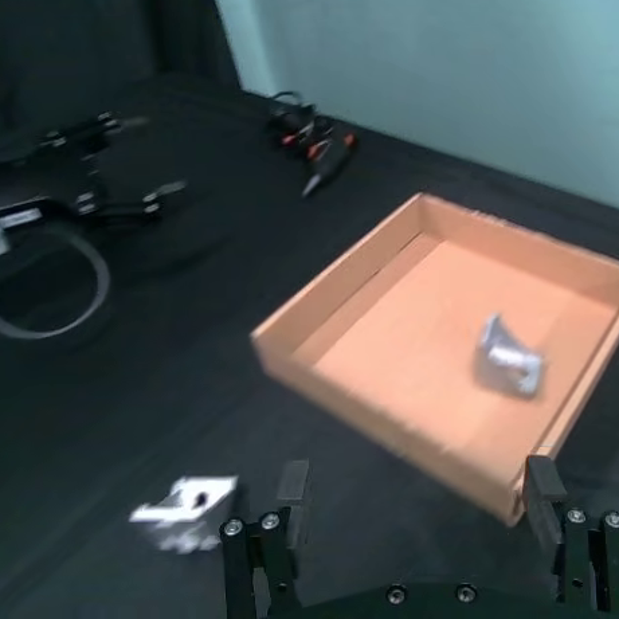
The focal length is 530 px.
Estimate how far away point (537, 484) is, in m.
0.148
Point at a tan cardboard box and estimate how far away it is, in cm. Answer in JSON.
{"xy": [351, 304], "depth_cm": 42.7}
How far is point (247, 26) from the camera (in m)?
1.075
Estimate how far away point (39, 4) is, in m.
0.751
